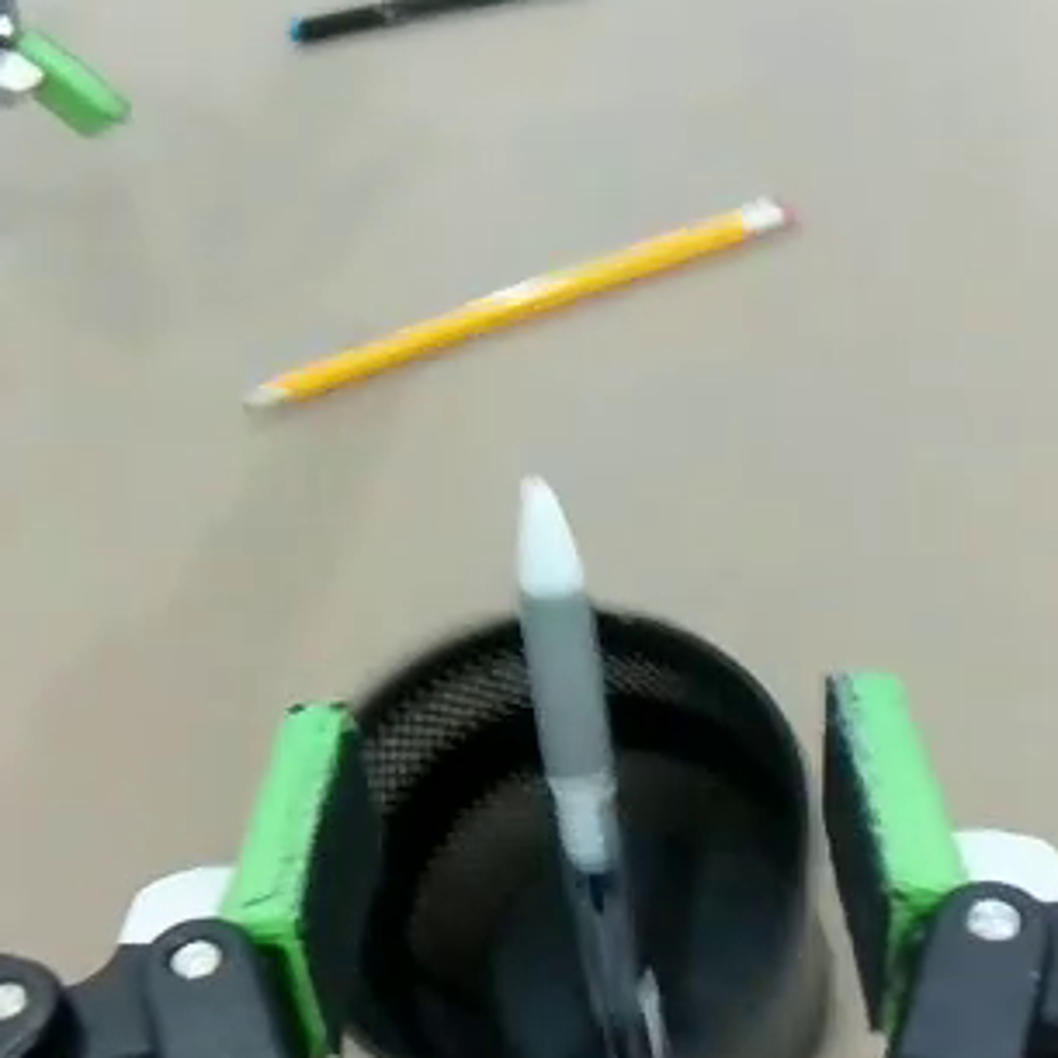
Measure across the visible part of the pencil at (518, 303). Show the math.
Real size ≈ 18.0 cm
Edges: (246, 401), (785, 208)
Size in the image = √((785 − 246)² + (401 − 208)²) = 573 px
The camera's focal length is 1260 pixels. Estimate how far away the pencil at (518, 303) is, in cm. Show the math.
Depth = focal length × real size ÷ size in the image = 1260 × 18.0 ÷ 573 = 39.6 cm
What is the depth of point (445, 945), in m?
0.232
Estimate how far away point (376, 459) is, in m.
0.366
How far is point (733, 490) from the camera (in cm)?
33.4
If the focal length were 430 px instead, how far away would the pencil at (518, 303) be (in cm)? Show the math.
Depth = focal length × real size ÷ size in the image = 430 × 18.0 ÷ 573 = 13.5 cm
